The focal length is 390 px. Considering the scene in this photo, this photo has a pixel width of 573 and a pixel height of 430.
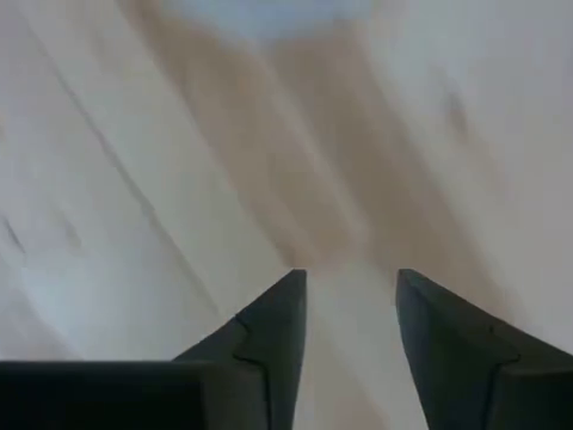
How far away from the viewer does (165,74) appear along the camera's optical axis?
0.183 metres

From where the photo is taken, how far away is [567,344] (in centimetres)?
17.0

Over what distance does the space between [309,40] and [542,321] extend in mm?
167

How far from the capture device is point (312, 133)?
0.175 metres

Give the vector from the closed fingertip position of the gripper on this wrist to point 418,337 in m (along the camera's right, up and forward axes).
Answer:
(0.011, -0.009, -0.021)

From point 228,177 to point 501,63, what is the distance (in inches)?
5.10

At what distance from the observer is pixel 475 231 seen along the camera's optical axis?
16.9 cm

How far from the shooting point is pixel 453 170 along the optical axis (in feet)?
0.543

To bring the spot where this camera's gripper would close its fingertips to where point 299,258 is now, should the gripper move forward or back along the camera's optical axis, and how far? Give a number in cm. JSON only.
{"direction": "forward", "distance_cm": 8.0}

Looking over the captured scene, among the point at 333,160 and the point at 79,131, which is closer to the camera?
the point at 333,160

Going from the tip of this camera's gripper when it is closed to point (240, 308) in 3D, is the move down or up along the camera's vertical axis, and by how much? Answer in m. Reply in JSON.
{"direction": "down", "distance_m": 0.029}

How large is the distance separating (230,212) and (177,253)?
0.037 meters

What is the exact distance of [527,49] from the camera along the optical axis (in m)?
0.150

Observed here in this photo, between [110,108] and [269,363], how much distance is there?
172 mm

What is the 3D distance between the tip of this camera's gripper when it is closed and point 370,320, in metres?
0.089

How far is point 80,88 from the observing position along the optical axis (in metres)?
0.193

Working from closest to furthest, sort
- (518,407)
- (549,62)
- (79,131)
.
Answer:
(518,407)
(549,62)
(79,131)

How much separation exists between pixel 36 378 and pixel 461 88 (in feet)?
0.559

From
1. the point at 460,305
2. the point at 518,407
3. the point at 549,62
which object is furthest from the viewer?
the point at 549,62

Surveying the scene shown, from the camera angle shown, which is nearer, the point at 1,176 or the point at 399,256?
the point at 399,256

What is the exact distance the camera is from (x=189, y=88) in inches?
7.18

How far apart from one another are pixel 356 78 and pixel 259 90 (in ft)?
0.143

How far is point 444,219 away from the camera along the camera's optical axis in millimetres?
170

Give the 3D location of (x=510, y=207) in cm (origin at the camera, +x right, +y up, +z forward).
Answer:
(9.9, 0.3, 16.4)

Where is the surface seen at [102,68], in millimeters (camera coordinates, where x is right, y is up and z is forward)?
(-87, 69, 189)

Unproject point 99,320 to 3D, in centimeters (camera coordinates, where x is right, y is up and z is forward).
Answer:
(-10.2, -5.8, 21.8)

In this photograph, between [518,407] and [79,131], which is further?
[79,131]
